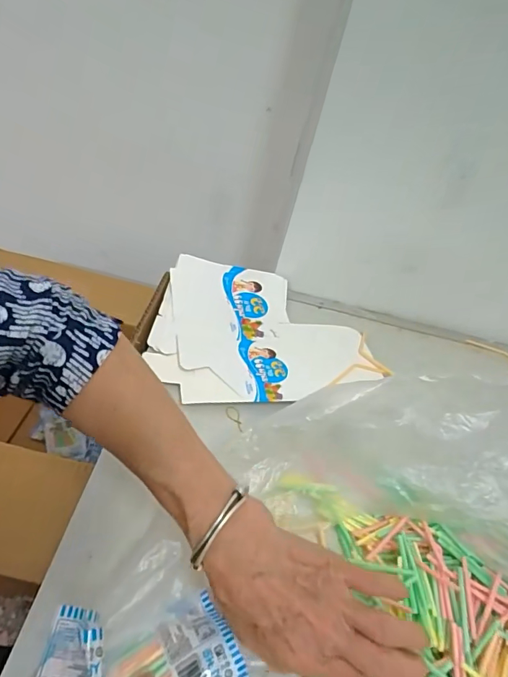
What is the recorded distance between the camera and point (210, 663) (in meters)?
0.291

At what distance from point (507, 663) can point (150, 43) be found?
1.102 meters

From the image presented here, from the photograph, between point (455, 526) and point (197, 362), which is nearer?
point (455, 526)

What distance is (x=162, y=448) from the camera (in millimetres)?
293

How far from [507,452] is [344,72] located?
1.679ft

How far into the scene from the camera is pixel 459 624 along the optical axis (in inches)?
13.01

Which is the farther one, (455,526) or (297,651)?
(455,526)

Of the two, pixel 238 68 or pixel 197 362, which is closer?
pixel 197 362

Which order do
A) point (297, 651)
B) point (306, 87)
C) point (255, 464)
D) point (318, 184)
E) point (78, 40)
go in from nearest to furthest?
1. point (297, 651)
2. point (255, 464)
3. point (318, 184)
4. point (78, 40)
5. point (306, 87)

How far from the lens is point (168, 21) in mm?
797

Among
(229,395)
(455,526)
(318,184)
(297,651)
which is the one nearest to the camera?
(297,651)

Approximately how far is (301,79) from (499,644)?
3.431 feet

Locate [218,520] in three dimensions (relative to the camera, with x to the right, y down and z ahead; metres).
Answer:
(-0.022, 0.116, 0.283)

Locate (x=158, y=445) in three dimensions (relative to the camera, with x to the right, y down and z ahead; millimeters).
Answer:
(-63, 70, 293)

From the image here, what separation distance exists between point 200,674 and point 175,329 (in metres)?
0.360

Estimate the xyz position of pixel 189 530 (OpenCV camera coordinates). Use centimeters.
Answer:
(-4.0, 12.1, 28.0)

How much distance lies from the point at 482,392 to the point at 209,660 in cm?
27.7

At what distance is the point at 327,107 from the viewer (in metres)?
0.638

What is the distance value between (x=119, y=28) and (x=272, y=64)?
31.2 cm

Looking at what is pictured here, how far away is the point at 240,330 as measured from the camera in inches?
22.82

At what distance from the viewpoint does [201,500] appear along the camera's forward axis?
286 mm

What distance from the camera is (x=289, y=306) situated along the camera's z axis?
687 millimetres

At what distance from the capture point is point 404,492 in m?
0.387
